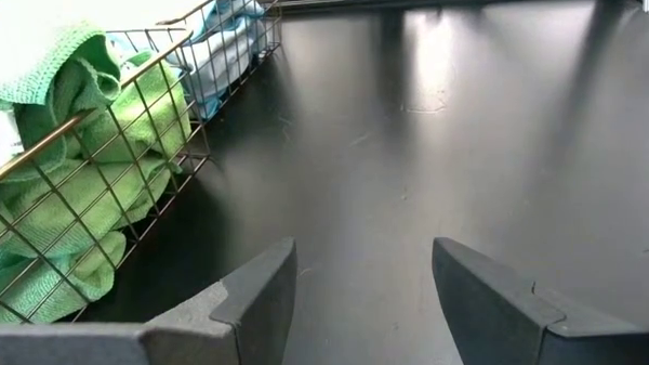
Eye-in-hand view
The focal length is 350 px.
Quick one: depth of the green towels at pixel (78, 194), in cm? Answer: 22.3 cm
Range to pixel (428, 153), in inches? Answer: 12.8 in
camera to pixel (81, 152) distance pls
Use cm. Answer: 22.0 cm
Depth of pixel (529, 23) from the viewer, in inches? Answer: 19.6 in
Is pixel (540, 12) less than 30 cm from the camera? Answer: No
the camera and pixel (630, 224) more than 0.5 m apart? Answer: No
